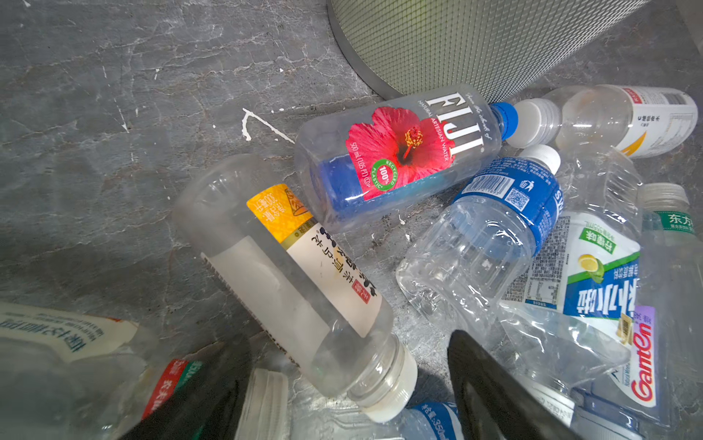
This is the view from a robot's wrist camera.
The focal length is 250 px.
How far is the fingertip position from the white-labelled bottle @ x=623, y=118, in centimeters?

About 29.4 cm from the white-labelled bottle @ x=623, y=118.

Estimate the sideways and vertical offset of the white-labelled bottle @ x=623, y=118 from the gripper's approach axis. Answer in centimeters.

It's 23.8 cm right and 5.9 cm up in the gripper's frame.

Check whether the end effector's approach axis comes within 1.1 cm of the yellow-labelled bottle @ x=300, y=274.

Nope.

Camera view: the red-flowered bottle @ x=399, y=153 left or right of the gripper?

It's right for the red-flowered bottle @ x=399, y=153.

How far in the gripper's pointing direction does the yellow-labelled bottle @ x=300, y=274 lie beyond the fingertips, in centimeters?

Approximately 3.1 cm.

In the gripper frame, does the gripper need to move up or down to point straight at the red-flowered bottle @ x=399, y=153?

To aim directly at the red-flowered bottle @ x=399, y=153, the end effector must shift, in its own frame, up.

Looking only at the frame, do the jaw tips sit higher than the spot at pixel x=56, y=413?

Yep.

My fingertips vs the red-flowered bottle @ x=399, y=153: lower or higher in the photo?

The fingertips are lower in the photo.

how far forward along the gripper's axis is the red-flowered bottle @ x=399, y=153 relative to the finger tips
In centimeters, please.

7.5 cm or so.

